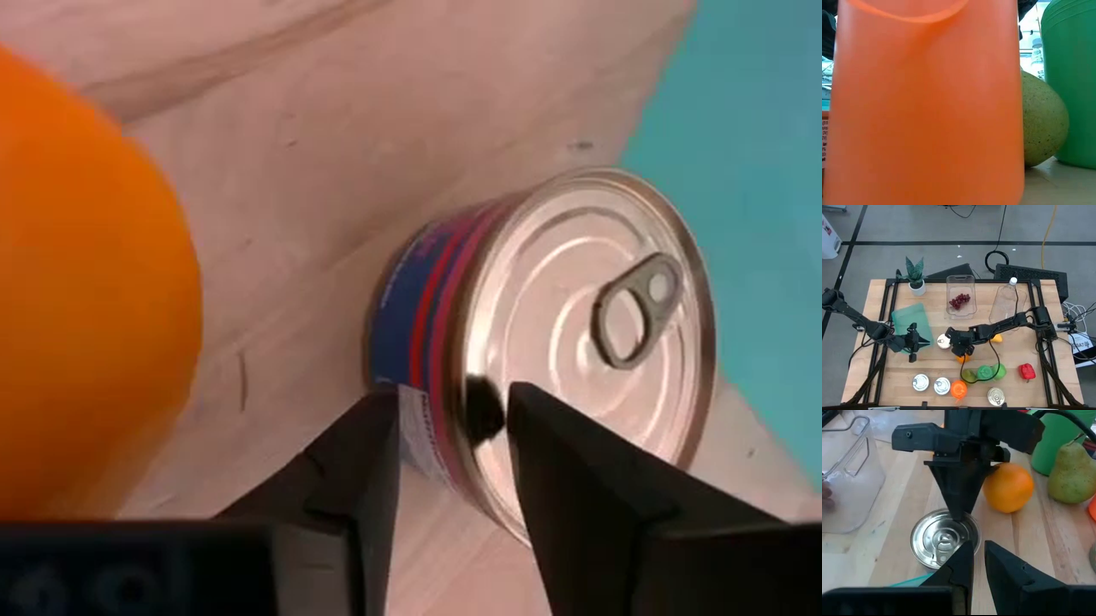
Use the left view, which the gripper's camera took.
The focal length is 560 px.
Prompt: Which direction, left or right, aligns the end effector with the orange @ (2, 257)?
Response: Left.

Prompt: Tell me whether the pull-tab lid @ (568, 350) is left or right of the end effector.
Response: It's right for the pull-tab lid @ (568, 350).

